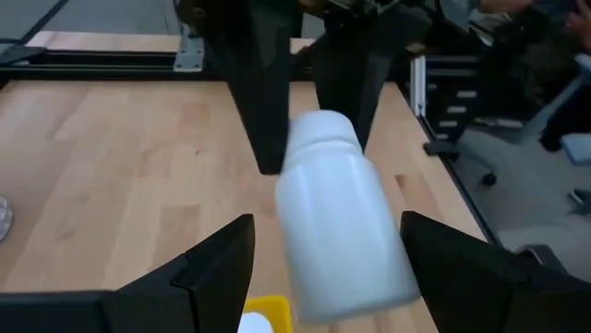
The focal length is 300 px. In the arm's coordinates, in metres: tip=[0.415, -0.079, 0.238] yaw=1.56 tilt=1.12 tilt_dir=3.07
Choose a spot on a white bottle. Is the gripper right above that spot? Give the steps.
White bottle: at (352, 274)
Spot straight below the gripper: (325, 221)
Gap right in the picture ≈ 0.003 m
Gap up in the picture ≈ -0.026 m
Picture right, in the arm's axes = (cos(yaw), sin(yaw)) = (cos(1.56), sin(1.56)) = (0.011, 1.000)
Picture up, in the arm's axes = (-sin(yaw), cos(yaw)) = (-1.000, 0.011)
Move = gap right · picture right + gap up · picture up = 0.003 · (0.011, 1.000) + (-0.026) · (-1.000, 0.011) = (0.026, 0.003) m
Goal = tip + move = (0.415, -0.079) + (0.026, 0.003) = (0.441, -0.076) m
Length of the move = √(0.026² + 0.003²) = 0.026 m
Lined up (within 0.02 m)? 0.026 ≥ 0.02, so no
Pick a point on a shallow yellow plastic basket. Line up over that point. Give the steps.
Shallow yellow plastic basket: at (270, 305)
Spot straight below the gripper: (325, 221)
Gap right in the picture ≈ -0.015 m
Gap up in the picture ≈ 0.035 m (as if seen from straight overhead; perspective puts the point's pixel below the landing spot)
Picture right, in the arm's axes = (cos(yaw), sin(yaw)) = (cos(1.56), sin(1.56)) = (0.011, 1.000)
Picture up, in the arm's axes = (-sin(yaw), cos(yaw)) = (-1.000, 0.011)
Move = gap right · picture right + gap up · picture up = -0.015 · (0.011, 1.000) + 0.035 · (-1.000, 0.011) = (-0.035, -0.015) m
Goal = tip + move = (0.415, -0.079) + (-0.035, -0.015) = (0.380, -0.094) m
Length of the move = √((-0.035)² + (-0.015)²) = 0.038 m
Lined up before moving (within 0.02 m)? 0.038 ≥ 0.02, so no
